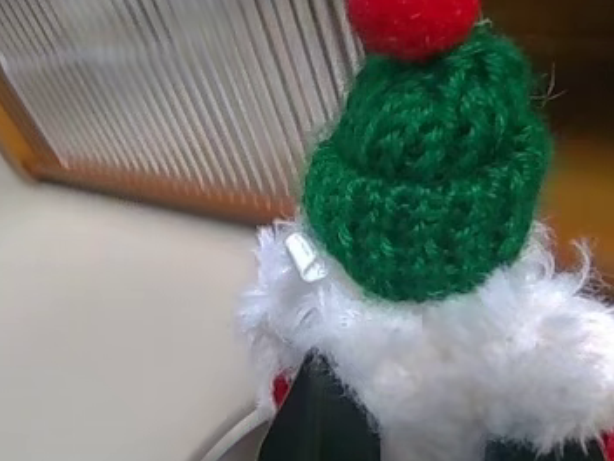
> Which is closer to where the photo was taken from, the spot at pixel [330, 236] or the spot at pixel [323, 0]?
spot at pixel [330, 236]
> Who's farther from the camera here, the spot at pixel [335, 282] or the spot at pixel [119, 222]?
spot at pixel [119, 222]
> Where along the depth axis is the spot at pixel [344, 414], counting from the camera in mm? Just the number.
80
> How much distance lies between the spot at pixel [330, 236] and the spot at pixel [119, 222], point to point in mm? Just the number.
335
